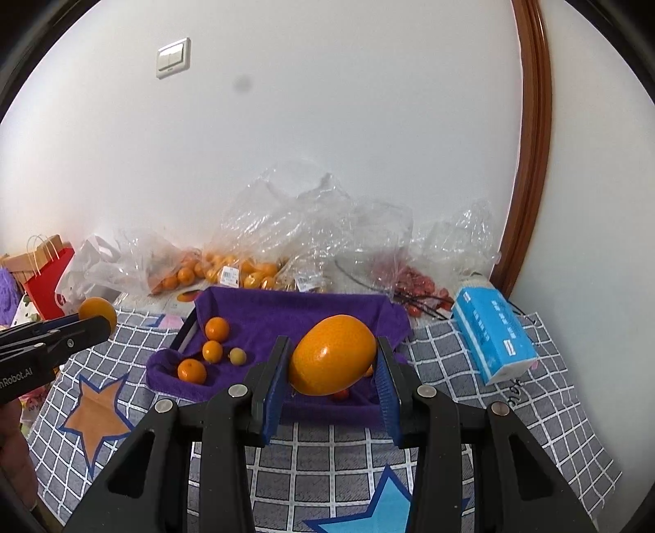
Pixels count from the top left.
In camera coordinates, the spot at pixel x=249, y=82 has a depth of 14.1 inches.
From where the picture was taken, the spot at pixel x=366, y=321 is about 15.6 inches away.
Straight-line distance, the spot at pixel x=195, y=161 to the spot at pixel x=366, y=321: 18.7 inches.
